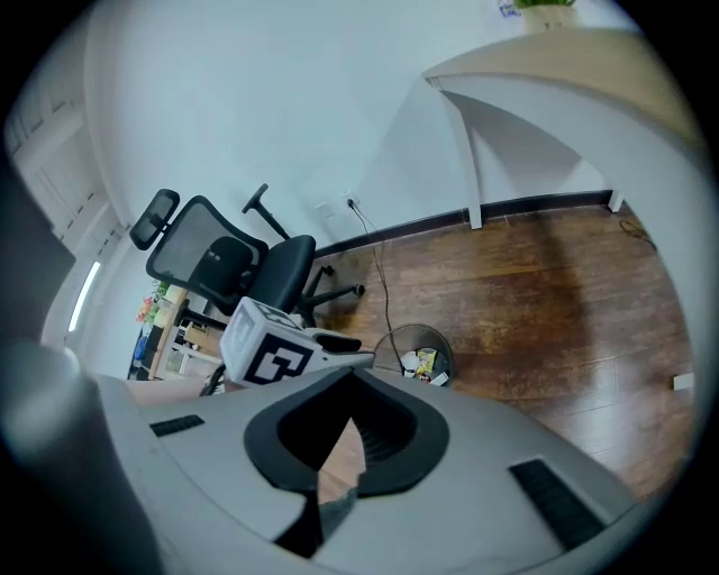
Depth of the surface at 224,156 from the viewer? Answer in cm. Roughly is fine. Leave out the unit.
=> 71
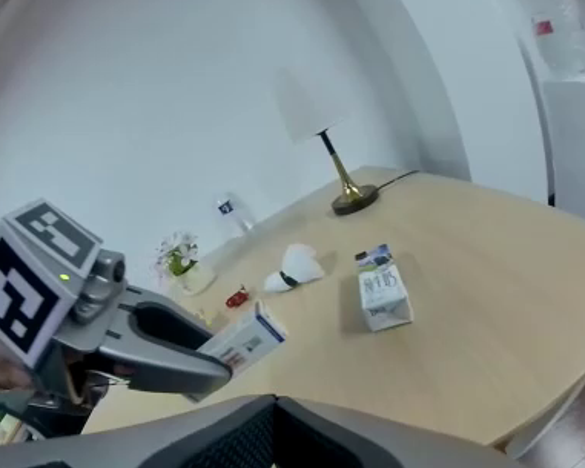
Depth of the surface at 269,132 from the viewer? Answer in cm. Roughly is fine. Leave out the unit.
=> 95
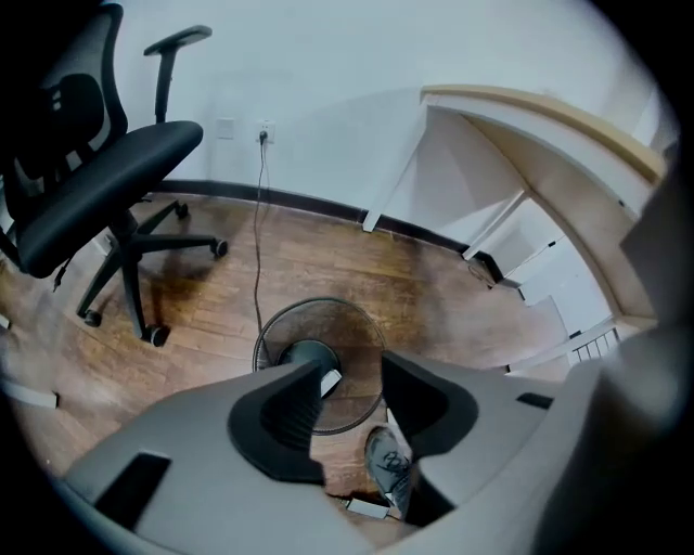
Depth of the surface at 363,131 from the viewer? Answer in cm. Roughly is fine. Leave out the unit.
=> 56
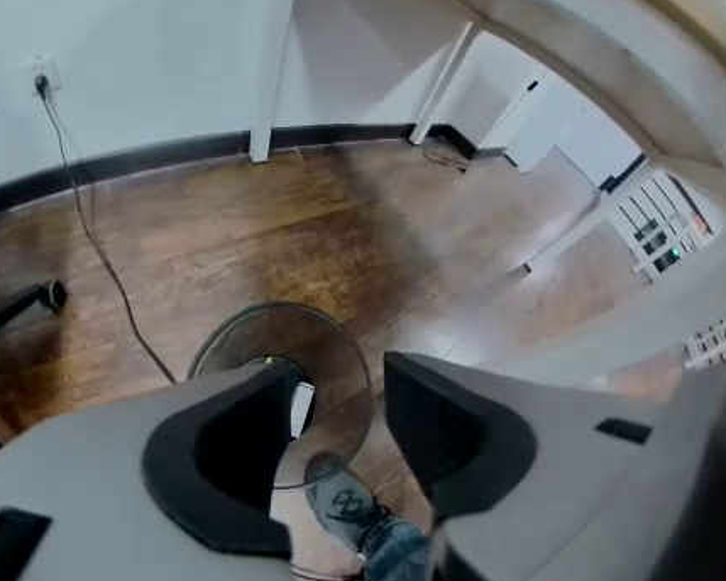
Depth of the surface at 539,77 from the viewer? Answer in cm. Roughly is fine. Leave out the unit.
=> 96
